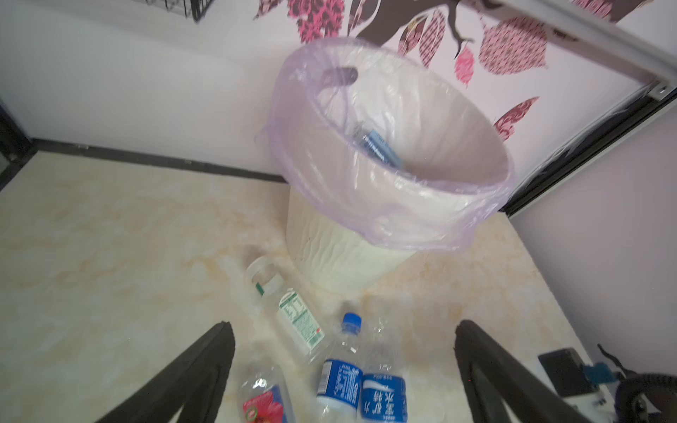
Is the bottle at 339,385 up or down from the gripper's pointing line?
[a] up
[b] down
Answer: [b]
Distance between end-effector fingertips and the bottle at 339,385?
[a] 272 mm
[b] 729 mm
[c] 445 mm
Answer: [a]
